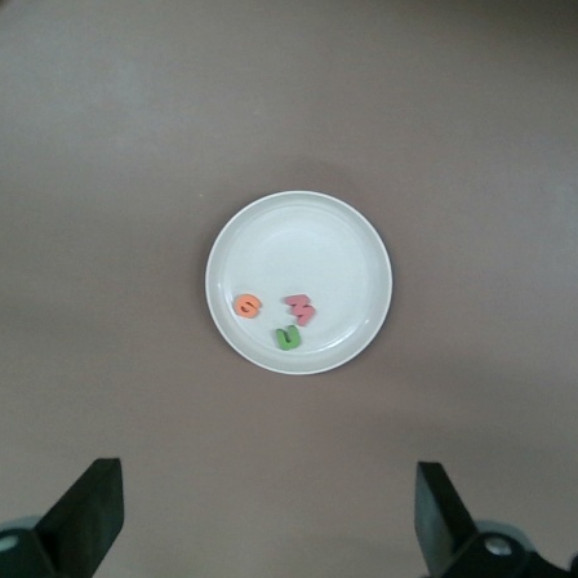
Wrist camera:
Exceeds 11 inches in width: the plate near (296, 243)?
No.

